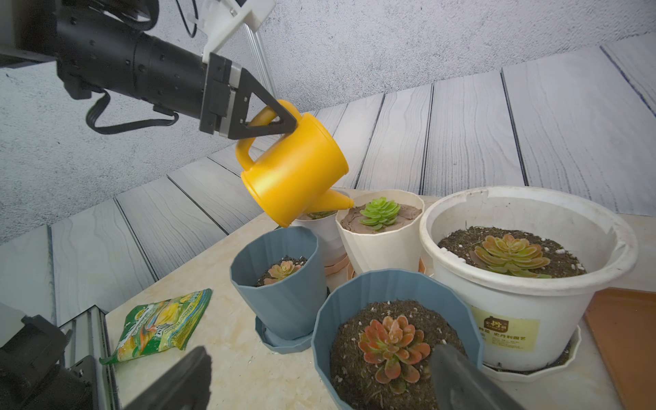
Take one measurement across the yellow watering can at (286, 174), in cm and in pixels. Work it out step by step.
Physical span ≈ 11.6 cm
Edge pixels: (254, 199), (333, 139)
Apparent span = sqrt((333 - 254)^2 + (199 - 139)^2) = 99 px
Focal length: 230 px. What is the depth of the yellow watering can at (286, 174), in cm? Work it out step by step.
Depth = focal length * physical span / apparent span = 230 * 11.6 / 99 = 26.9 cm
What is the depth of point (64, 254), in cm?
54.0
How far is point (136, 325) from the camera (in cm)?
45.1
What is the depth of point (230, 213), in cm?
79.3
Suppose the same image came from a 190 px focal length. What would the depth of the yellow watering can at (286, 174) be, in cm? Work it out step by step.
Depth = focal length * physical span / apparent span = 190 * 11.6 / 99 = 22.3 cm
